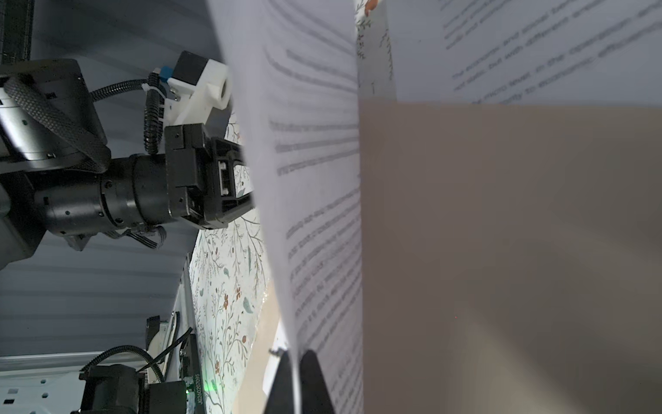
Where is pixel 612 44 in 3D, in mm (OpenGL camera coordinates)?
(94, 52, -108)

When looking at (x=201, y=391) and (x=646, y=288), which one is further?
(x=201, y=391)

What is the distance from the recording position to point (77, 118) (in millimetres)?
186

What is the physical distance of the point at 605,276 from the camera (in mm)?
100

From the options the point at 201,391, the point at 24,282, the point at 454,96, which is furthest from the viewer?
the point at 24,282

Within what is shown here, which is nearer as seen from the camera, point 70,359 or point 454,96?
point 454,96

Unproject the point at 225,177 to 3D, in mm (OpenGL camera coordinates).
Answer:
(-90, 24, -239)

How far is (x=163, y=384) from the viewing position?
397mm

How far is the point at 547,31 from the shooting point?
12.4 cm

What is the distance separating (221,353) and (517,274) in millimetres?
354

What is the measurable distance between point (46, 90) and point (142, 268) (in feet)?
1.77

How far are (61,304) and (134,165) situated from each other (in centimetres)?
57.8

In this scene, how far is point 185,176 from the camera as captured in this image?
20.0 cm

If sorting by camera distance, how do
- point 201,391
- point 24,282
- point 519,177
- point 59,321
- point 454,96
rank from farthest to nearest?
point 59,321 > point 24,282 > point 201,391 > point 454,96 > point 519,177

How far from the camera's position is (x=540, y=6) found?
5.02 inches

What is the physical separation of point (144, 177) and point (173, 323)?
1.605 feet

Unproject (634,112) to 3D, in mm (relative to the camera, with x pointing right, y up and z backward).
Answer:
(94, 28, -102)

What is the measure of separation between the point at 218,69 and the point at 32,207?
0.18 metres

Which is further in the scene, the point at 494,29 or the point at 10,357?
the point at 10,357

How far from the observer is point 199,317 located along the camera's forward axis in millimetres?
473

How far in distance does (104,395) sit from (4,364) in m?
0.46

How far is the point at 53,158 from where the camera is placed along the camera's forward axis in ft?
0.60

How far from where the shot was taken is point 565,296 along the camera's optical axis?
106 mm
